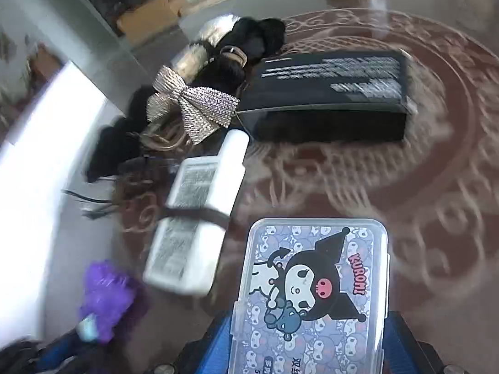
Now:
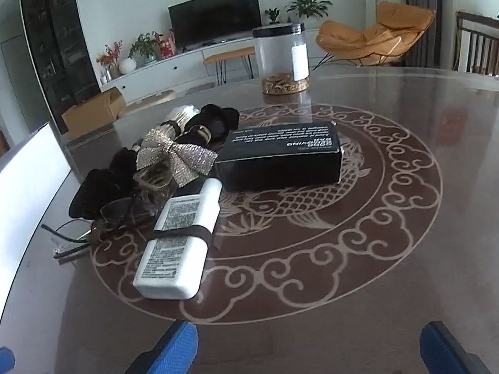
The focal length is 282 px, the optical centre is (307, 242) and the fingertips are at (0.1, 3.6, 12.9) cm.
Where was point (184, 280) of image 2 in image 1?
[192, 281]
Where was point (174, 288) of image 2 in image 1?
[181, 290]
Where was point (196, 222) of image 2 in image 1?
[209, 201]
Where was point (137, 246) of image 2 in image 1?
[158, 210]
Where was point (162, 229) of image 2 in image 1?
[174, 204]
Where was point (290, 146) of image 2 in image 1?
[337, 90]
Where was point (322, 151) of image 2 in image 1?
[379, 106]
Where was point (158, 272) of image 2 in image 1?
[168, 265]
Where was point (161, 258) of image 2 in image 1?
[171, 247]
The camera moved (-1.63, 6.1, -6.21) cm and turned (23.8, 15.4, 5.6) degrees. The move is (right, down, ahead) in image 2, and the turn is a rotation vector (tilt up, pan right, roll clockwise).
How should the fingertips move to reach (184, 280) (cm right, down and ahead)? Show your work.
Match in image 1: (192, 281)
Lens distortion: small
Corrected for the turn = (192, 281) rotated by (-23.8, -15.4, -5.6) degrees = (67, 460)
Parallax in y = 460 - 280 = 180 px
Pixels from centre = 460 - 242 = 218 px
Depth = (focal length * move down - pixels from centre * move ahead) / parallax = (282 * 6.1 - 218 * (-6.21)) / 180 = (1720.2 - (-1353.78)) / 180 = 3073.98 / 180 = 17.1 cm
Right of the camera ≈ -8.1 cm
Down from the camera ≈ 2.5 cm
Offset = (right, down, depth) - fingertips = (-8.1, 2.5, 17.1) - (0.1, 3.6, 12.9) = (-8.2, -1.1, 4.2) cm
Is that point where the fingertips would close? no
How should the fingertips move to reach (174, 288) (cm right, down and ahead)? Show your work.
Match in image 1: (181, 290)
Lens distortion: noticeable, but triangulation still works here
Corrected for the turn = (181, 290) rotated by (-23.8, -15.4, -5.6) degrees = (45, 480)
Parallax in y = 480 - 288 = 192 px
Pixels from centre = 480 - 242 = 238 px
Depth = (focal length * move down - pixels from centre * move ahead) / parallax = (282 * 6.1 - 238 * (-6.21)) / 192 = (1720.2 - (-1477.98)) / 192 = 3198.18 / 192 = 16.7 cm
Right of the camera ≈ -8.7 cm
Down from the camera ≈ 3.0 cm
Offset = (right, down, depth) - fingertips = (-8.7, 3.0, 16.7) - (0.1, 3.6, 12.9) = (-8.8, -0.6, 3.8) cm
Is that point where the fingertips would close? no
